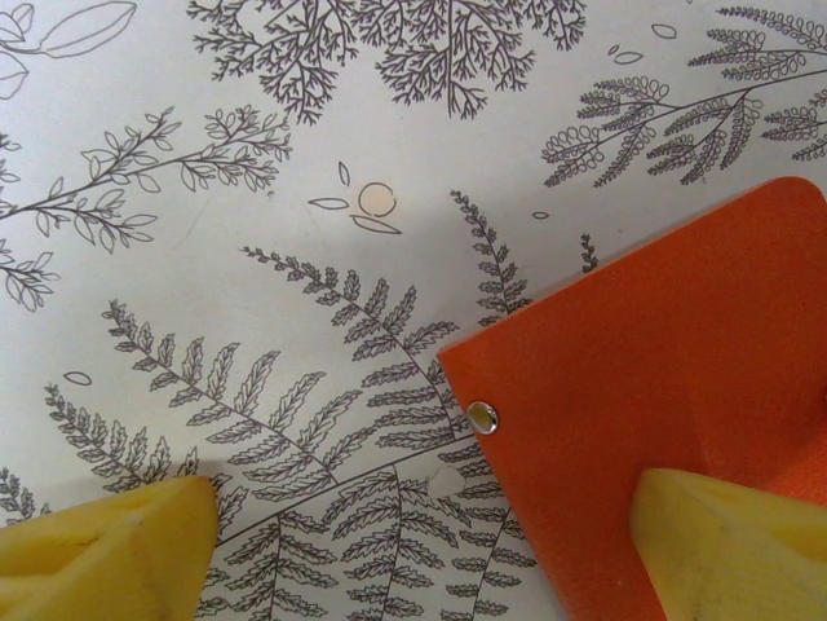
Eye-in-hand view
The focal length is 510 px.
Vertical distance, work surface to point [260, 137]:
0.000 metres.
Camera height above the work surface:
0.101 metres.
